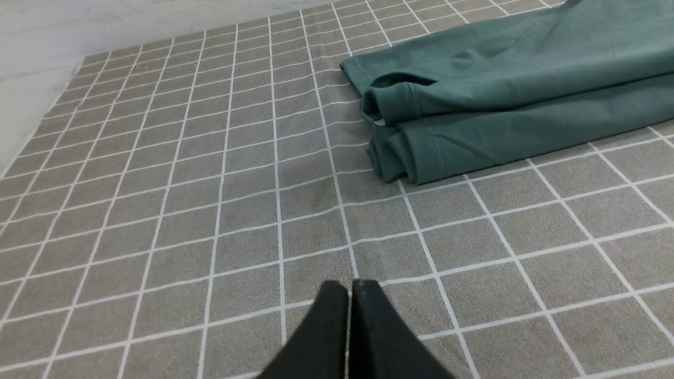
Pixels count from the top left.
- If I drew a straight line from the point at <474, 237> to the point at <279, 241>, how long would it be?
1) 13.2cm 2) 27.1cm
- 1
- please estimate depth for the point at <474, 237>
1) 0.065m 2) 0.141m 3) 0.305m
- 3
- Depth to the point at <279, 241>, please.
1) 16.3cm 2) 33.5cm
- 2
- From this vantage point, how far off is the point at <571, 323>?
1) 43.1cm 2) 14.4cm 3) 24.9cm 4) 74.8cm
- 3
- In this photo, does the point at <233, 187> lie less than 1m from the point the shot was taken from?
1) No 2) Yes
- 2
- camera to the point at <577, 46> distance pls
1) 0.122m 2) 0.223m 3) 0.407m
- 3
